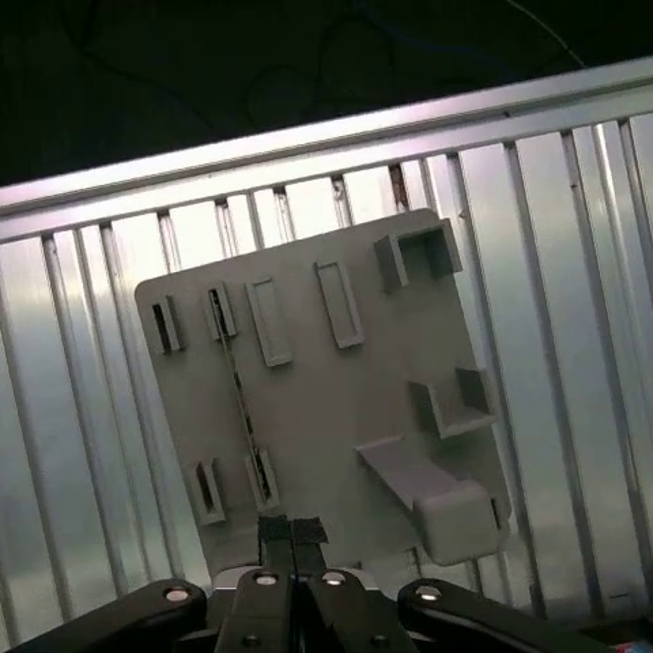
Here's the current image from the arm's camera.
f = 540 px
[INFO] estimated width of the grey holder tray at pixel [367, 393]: 20 cm
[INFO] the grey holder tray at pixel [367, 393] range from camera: 35 cm
